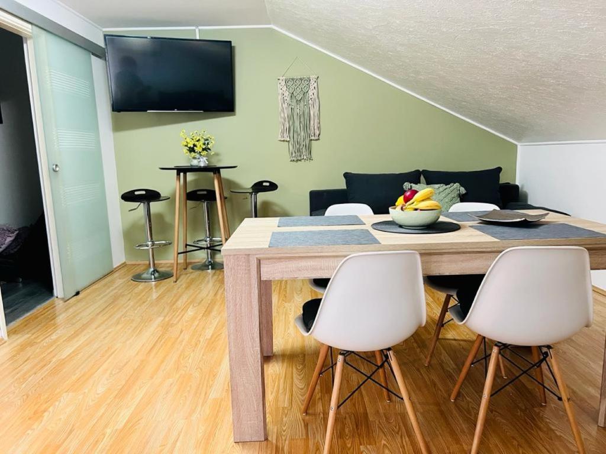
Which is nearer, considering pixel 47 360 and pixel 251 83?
pixel 47 360

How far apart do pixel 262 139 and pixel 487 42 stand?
2.58m

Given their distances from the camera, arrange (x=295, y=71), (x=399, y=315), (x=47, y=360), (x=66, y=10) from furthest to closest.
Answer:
(x=295, y=71) → (x=66, y=10) → (x=47, y=360) → (x=399, y=315)

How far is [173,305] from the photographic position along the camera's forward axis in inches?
137

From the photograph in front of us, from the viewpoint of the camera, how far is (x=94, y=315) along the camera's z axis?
10.8 ft

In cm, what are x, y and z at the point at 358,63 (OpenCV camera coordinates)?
(57, -166, 441)

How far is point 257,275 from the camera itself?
171 cm

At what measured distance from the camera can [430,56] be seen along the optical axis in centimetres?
326

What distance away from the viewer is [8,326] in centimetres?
307

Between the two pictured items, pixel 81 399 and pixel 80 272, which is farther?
pixel 80 272

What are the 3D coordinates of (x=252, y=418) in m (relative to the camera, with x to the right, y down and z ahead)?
(-0.21, 0.80, 1.81)

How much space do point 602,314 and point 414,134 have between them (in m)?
2.46

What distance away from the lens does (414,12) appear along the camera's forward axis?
2.61 m

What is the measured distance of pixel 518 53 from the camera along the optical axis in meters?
2.47

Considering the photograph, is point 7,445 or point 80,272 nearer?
point 7,445

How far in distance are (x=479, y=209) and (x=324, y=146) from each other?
2.21m

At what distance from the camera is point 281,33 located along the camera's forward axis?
4449mm

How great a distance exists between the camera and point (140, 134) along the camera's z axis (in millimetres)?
4578

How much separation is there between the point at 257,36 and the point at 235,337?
3.63 meters

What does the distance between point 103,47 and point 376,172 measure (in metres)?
3.08

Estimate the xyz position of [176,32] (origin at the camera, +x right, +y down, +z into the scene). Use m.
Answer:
(-1.29, -1.99, 4.43)

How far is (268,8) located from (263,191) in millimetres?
1635

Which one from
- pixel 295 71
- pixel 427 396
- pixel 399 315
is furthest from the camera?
pixel 295 71
